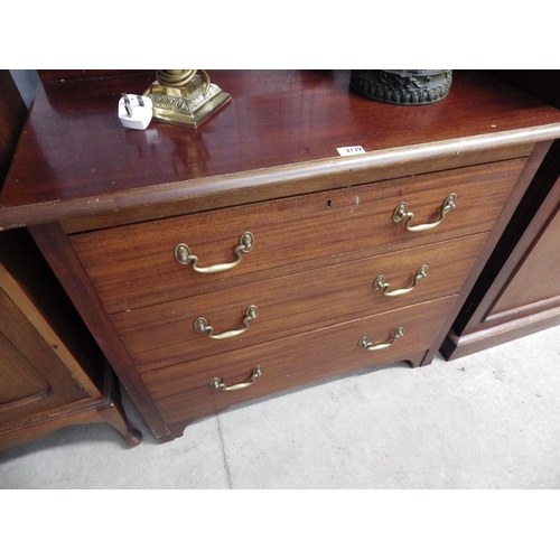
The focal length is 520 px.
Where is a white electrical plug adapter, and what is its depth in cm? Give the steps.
Location: (134, 111)
Edge pixels: (124, 93), (145, 128)
Apparent span = √((145 − 124)² + (128 − 93)²) = 41 px
Actual span ≈ 6.4 cm
Distance from the camera = focal length × actual span ÷ apparent span = 520 × 6.4 ÷ 41 = 81.2 cm
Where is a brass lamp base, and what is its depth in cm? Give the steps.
Location: (186, 101)
Edge pixels: (152, 104), (230, 99)
Apparent span = √((230 − 152)² + (104 − 99)²) = 78 px
Actual span ≈ 12.7 cm
Distance from the camera = focal length × actual span ÷ apparent span = 520 × 12.7 ÷ 78 = 84.7 cm
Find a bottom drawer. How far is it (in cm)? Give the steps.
Location: (292, 361)
Edge pixels: (154, 399), (447, 314)
Apparent span = √((447 − 154)² + (399 − 314)²) = 305 px
Actual span ≈ 68.5 cm
Distance from the camera = focal length × actual span ÷ apparent span = 520 × 68.5 ÷ 305 = 116.8 cm
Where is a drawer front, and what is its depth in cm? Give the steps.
Location: (286, 233)
Edge pixels: (91, 273), (514, 183)
Apparent span = √((514 − 91)² + (273 − 183)²) = 432 px
Actual span ≈ 72.5 cm
Distance from the camera = focal length × actual span ÷ apparent span = 520 × 72.5 ÷ 432 = 87.3 cm
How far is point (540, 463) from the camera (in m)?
1.249
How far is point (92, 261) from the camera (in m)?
0.797
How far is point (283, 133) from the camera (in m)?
0.840
